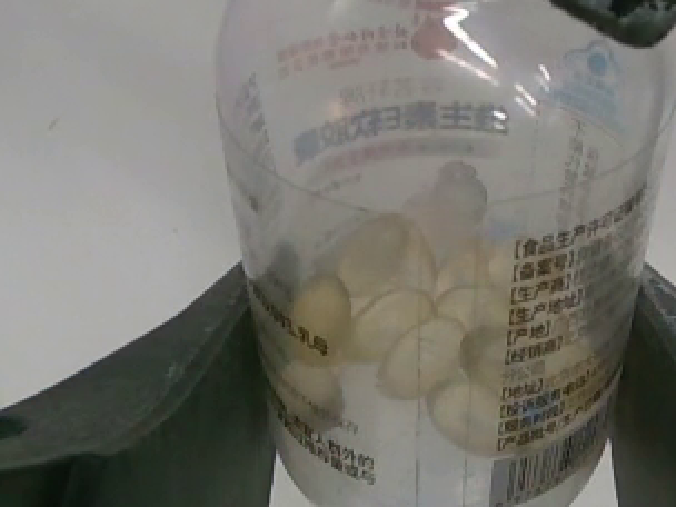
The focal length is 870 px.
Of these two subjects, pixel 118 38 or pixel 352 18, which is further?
pixel 118 38

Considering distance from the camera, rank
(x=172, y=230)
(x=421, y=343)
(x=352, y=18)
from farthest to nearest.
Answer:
(x=172, y=230), (x=421, y=343), (x=352, y=18)

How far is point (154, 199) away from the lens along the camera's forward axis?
51.8 cm

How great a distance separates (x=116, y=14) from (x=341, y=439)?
48.4 centimetres

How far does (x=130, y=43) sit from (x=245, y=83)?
18.77 inches

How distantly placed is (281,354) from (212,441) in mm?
13

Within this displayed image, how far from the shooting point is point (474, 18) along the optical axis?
0.073 meters

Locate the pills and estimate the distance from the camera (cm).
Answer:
(399,303), 9.1 cm

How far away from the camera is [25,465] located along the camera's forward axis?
69 millimetres

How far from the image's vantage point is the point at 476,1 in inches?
2.84

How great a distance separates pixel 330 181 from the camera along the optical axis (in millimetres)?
85

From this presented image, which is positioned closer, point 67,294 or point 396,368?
point 396,368

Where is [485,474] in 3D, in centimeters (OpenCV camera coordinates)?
(1.8, 2.7, 10.8)

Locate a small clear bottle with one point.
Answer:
(441, 267)

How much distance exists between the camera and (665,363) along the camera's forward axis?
0.313 ft

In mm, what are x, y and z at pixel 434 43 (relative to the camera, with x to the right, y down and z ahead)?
(8, -18, 74)

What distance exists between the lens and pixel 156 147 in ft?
1.709

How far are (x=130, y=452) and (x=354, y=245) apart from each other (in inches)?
1.09

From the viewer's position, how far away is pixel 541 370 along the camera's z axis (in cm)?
9.9
